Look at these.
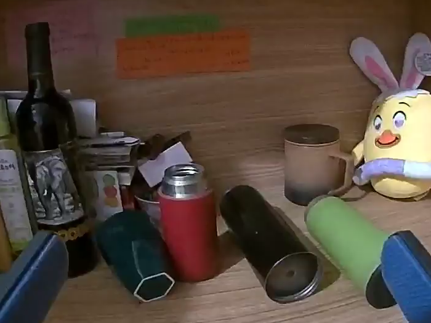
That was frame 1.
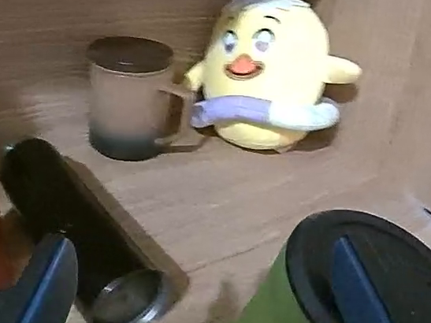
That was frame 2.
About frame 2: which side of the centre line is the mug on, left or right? Left
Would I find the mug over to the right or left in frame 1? Right
